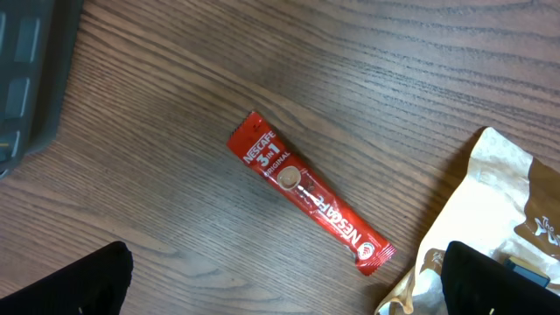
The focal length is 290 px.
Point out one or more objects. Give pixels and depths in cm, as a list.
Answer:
- red Nescafe stick (311, 203): 21.4 cm

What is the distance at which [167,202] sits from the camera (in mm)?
239

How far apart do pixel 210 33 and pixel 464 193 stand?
0.20m

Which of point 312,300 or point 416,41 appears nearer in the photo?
point 416,41

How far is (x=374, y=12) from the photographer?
0.608 feet

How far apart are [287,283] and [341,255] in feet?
0.18

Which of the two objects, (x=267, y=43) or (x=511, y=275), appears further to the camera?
(x=267, y=43)

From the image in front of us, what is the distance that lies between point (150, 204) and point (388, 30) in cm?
22.7

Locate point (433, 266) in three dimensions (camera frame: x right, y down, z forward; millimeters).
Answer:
(118, 84, 219)

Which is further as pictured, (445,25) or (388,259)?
(388,259)

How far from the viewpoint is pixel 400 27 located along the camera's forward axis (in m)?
0.19

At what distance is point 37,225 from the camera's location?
0.26 m

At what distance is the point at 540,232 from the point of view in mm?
181

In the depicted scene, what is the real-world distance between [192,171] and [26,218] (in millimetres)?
171

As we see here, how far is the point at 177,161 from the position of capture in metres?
0.23

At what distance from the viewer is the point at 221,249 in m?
0.25

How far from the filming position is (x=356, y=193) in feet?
0.73

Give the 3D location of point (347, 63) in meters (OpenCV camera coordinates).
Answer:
(0.046, -0.065, 0.196)
